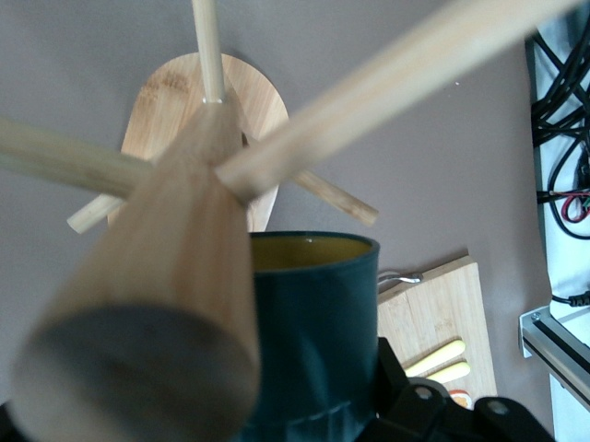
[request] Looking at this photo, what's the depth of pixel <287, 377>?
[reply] 0.099 m
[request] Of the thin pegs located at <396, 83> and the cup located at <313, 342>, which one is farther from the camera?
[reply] The cup
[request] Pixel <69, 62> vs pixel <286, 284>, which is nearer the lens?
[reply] Pixel <286, 284>
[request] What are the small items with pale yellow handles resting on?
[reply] They are resting on a wooden board.
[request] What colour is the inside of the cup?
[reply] The inside of the cup is a dark yellow.
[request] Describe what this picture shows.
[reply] A wooden stand with several pegs is close to the camera, with a dark teal cup, wooden boards and some yellow-handled items on a grey-brown surface, and black cables off to the right.
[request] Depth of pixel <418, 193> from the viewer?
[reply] 0.358 m
